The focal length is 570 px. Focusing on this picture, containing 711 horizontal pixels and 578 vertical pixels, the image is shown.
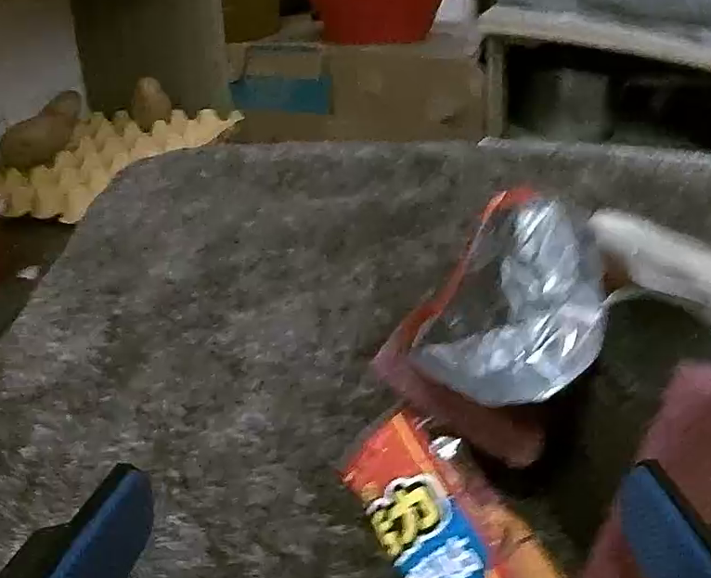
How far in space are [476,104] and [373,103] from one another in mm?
134

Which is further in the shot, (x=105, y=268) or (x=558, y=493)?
(x=105, y=268)

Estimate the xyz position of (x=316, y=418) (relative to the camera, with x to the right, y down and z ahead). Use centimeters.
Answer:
(-1.6, 5.1, 22.4)

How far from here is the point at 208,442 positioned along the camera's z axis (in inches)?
8.45

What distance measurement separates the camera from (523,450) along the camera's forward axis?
159mm

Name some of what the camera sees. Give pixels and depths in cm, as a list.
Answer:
- grey carpeted table [217, 313]: 28.2 cm
- orange-and-blue snack wrapper [458, 554]: 15.2 cm
- egg tray [106, 155]: 66.1 cm
- silver foil bag [519, 313]: 13.6 cm

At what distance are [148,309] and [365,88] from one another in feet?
1.663

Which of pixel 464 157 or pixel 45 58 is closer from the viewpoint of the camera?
pixel 464 157

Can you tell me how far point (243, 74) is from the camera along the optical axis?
75.2 centimetres

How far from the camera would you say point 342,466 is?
0.204 meters

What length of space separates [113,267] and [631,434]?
291mm

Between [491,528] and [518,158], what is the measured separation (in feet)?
1.005

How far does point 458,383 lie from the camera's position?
14.2 centimetres

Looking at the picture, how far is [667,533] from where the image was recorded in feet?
0.269

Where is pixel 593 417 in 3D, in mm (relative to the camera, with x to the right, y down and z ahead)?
(67, 36, 149)

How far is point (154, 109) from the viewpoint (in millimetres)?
714

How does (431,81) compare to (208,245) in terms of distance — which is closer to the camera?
(208,245)

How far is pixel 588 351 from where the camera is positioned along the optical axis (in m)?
0.134
